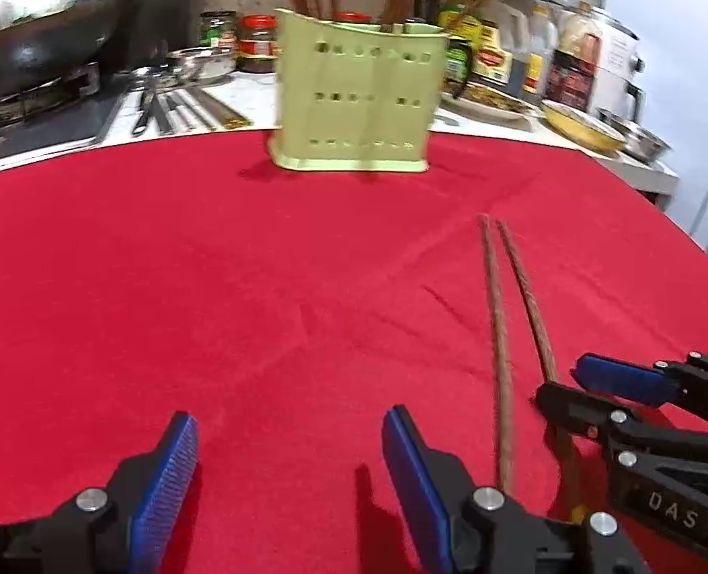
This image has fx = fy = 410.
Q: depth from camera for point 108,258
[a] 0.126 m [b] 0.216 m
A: b
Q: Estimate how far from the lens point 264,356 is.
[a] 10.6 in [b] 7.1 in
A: b
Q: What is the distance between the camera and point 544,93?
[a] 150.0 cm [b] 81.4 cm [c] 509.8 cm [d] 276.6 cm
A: b
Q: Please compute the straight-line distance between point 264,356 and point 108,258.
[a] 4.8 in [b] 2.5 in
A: a
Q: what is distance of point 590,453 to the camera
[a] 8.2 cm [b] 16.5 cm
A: b
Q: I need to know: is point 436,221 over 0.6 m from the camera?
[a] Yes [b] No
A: b
